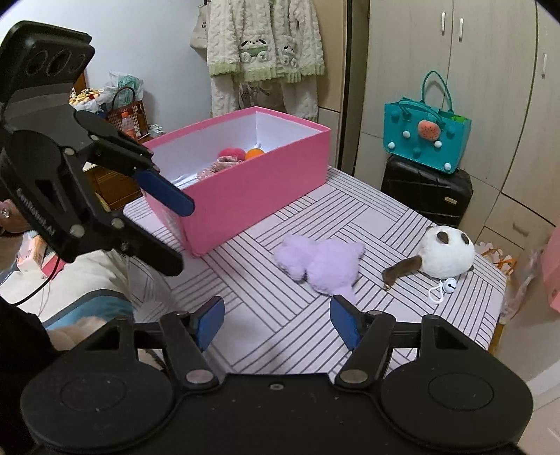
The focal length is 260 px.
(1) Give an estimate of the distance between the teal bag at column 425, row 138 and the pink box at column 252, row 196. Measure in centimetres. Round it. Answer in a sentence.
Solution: A straight line from the teal bag at column 425, row 138 to the pink box at column 252, row 196 would be 72 centimetres long.
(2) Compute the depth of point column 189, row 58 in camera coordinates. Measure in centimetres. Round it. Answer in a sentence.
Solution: The distance between the lens and point column 189, row 58 is 124 centimetres.
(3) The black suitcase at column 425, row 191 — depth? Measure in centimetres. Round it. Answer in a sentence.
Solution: Seen from the camera, the black suitcase at column 425, row 191 lies at a depth of 82 centimetres.
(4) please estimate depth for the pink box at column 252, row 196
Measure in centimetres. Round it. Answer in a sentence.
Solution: The camera is separated from the pink box at column 252, row 196 by 36 centimetres.
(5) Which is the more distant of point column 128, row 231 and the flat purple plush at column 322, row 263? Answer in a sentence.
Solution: Of point column 128, row 231 and the flat purple plush at column 322, row 263, the one sitting further away is the flat purple plush at column 322, row 263.
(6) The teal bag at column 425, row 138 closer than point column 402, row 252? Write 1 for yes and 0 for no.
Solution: 0
